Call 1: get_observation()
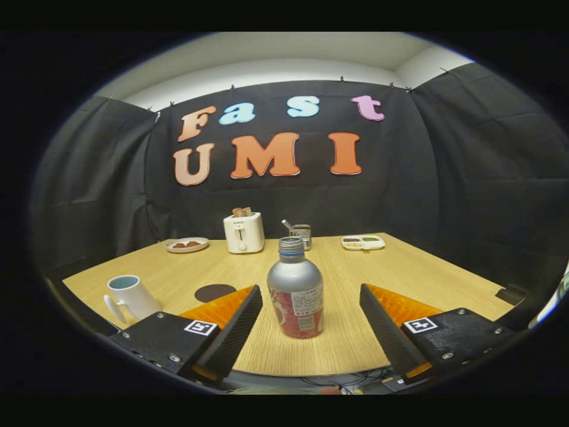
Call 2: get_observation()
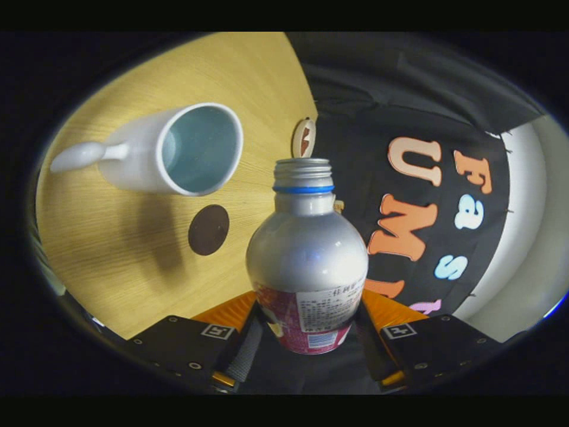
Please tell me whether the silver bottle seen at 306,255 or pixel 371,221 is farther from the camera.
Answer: Pixel 371,221.
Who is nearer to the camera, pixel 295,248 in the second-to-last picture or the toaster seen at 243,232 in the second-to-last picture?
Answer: Pixel 295,248 in the second-to-last picture.
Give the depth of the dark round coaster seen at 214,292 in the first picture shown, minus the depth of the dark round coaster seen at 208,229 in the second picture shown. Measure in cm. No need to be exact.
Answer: 9 centimeters.
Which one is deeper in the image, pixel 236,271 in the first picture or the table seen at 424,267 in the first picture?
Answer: Pixel 236,271 in the first picture.
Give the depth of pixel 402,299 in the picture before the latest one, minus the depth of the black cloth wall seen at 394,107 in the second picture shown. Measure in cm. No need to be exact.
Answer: -63 centimeters.
